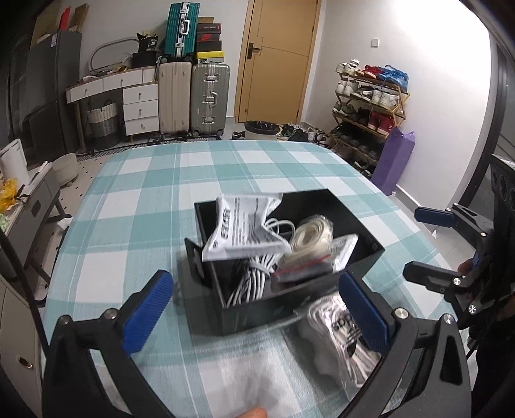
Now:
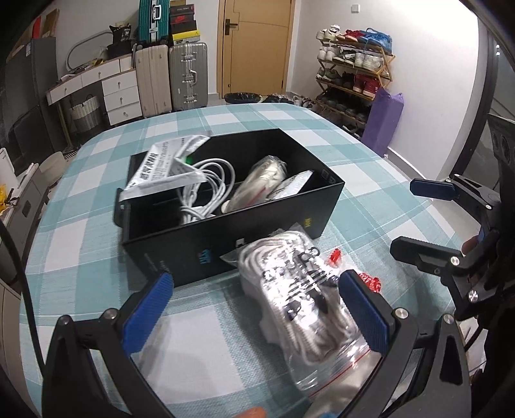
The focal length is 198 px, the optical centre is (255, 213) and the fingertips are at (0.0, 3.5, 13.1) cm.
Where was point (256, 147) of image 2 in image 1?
[305, 202]
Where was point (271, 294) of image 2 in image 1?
[336, 341]
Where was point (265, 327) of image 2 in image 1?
[321, 363]
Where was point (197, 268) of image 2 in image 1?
[267, 318]
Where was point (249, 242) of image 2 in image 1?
[315, 299]
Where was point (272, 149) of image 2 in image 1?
[321, 208]
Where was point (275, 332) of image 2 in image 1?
[333, 366]
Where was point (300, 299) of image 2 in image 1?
[355, 342]
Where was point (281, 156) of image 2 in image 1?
[327, 215]
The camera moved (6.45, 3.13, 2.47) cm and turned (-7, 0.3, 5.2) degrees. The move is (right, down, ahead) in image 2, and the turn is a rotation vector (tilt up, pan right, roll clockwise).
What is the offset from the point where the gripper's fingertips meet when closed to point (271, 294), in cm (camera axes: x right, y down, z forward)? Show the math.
Match in image 1: (336, 341)
Lens distortion: too large to triangulate
Depth by eye ≈ 11.6 cm
Right of the camera ≈ 1.0 cm
Down from the camera ≈ 5.1 cm
From the fingertips = (right, down, depth) - fingertips = (1.0, 5.1, 11.6) - (0.0, 3.5, 13.1) = (1.0, 1.6, -1.5) cm
If I closed now, would that point be between the fingertips? maybe
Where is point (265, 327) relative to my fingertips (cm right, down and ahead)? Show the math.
Match in image 1: (321, 363)
Lens distortion: too large to triangulate
Depth by eye ≈ 13.0 cm
Right of the camera ≈ 0.8 cm
Down from the camera ≈ 8.5 cm
From the fingertips = (right, down, depth) - fingertips = (0.8, 8.5, 13.0) - (0.0, 3.5, 13.1) = (0.8, 5.0, -0.1) cm
If I closed now, would that point be between the fingertips? no
